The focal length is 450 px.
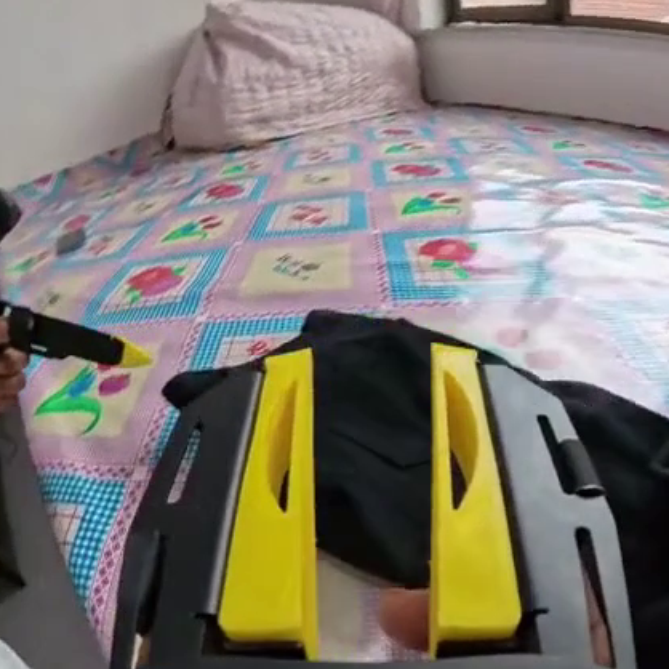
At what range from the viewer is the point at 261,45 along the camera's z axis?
5.880 feet

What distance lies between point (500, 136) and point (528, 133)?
0.148 metres

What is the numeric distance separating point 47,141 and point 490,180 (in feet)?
6.772

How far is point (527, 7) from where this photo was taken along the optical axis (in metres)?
1.909

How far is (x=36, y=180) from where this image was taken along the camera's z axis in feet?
6.358

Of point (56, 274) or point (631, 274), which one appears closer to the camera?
point (631, 274)

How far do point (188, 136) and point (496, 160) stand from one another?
1.440m

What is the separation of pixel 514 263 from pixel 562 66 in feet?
5.540

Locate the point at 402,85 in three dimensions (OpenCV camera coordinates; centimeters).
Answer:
(34.1, -135.6, 224.7)

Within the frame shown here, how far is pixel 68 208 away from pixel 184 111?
2.328 ft

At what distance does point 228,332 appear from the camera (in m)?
0.703

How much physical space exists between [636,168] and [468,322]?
1070 mm

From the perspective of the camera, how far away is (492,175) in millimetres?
1195

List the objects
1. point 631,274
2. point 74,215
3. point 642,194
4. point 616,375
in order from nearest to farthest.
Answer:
point 616,375 → point 631,274 → point 642,194 → point 74,215

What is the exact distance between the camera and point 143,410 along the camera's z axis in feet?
1.894

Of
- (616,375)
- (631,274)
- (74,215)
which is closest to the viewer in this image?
(616,375)

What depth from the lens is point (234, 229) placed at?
3.550 feet

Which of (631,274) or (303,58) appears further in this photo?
(303,58)

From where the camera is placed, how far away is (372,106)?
2.155 meters

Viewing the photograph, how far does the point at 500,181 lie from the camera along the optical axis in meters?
1.140

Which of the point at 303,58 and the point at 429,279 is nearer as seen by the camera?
the point at 429,279

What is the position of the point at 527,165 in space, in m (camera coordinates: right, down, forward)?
(0.579, -0.528, 1.258)

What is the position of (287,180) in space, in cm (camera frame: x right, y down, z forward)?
(-15.4, -48.6, 138.7)
